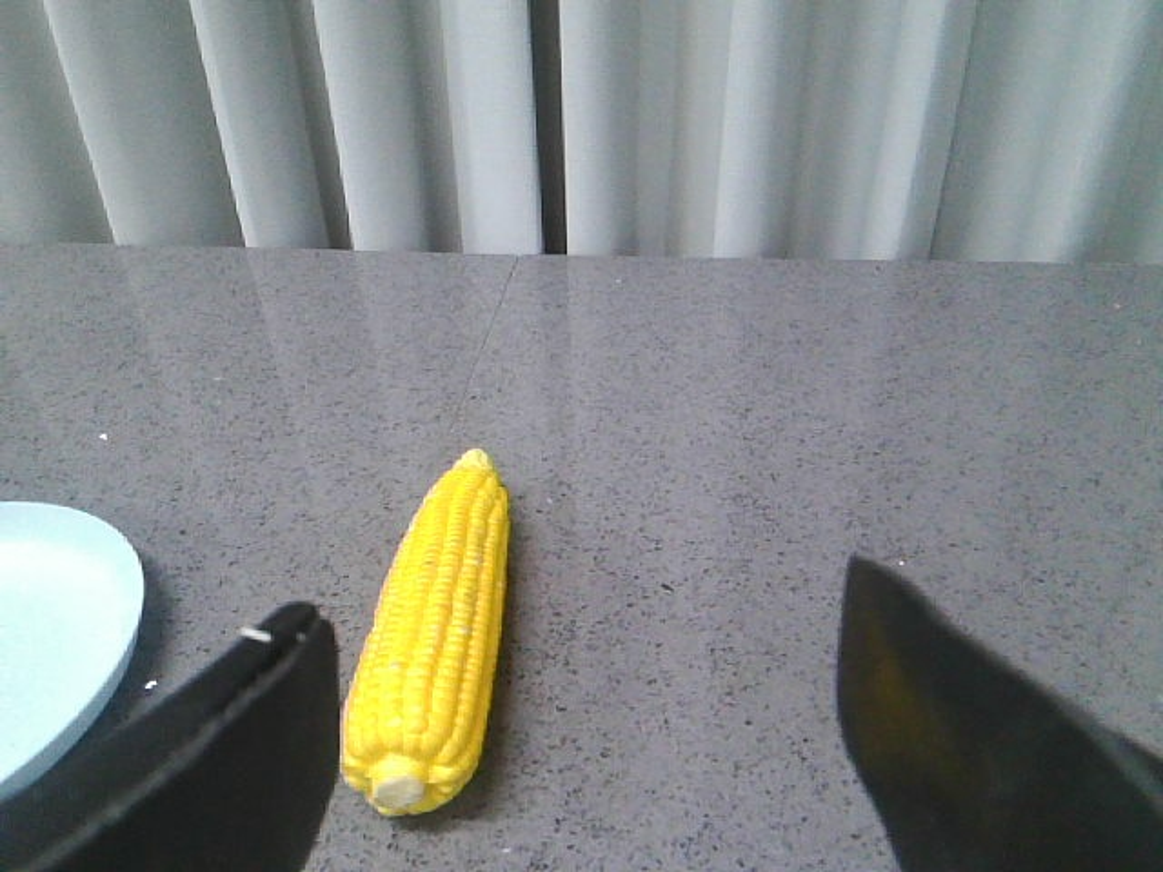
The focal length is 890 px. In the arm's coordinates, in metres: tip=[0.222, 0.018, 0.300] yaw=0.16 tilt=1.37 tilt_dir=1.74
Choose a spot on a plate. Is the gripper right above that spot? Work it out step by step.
Plate: pixel (69, 571)
Spot straight below the gripper: below the image
Offset right in the image ≈ -0.239 m
Offset up in the image ≈ 0.222 m
Image right, in the arm's axes = (cos(yaw), sin(yaw)) = (cos(0.16), sin(0.16)) = (0.987, 0.159)
Image up, in the arm's axes = (-sin(yaw), cos(yaw)) = (-0.159, 0.987)
Move = offset right × image right + offset up × image up = -0.239 × (0.987, 0.159) + 0.222 × (-0.159, 0.987) = (-0.271, 0.181) m
New position = tip + move = (0.222, 0.018) + (-0.271, 0.181) = (-0.049, 0.199) m
Length of the move = √((-0.271)² + 0.181²) = 0.326 m
Lined up (within 0.02 m)? 0.326 ≥ 0.02, so no
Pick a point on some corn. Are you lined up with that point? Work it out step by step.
Corn: pixel (422, 685)
Spot straight below the gripper: below the image
Offset right in the image ≈ -0.063 m
Offset up in the image ≈ 0.120 m
Image right, in the arm's axes = (cos(yaw), sin(yaw)) = (cos(0.16), sin(0.16)) = (0.987, 0.159)
Image up, in the arm's axes = (-sin(yaw), cos(yaw)) = (-0.159, 0.987)
Move = offset right × image right + offset up × image up = -0.063 × (0.987, 0.159) + 0.120 × (-0.159, 0.987) = (-0.081, 0.108) m
New position = tip + move = (0.222, 0.018) + (-0.081, 0.108) = (0.141, 0.126) m
Length of the move = √((-0.081)² + 0.108²) = 0.135 m
Lined up (within 0.02 m)? 0.135 ≥ 0.02, so no
